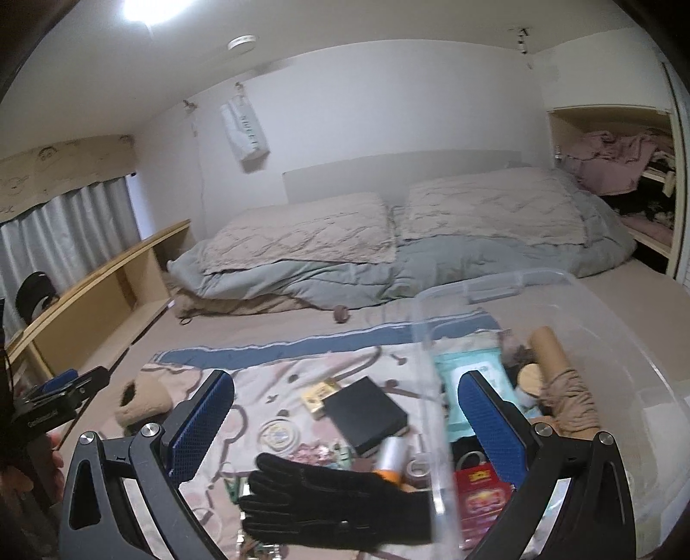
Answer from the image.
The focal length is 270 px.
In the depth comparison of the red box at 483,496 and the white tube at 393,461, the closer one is the red box.
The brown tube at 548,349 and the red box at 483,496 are 8.4 inches apart.
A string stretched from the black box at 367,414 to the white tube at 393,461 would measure 3.6 inches.
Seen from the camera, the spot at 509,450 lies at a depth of 2.5 inches.
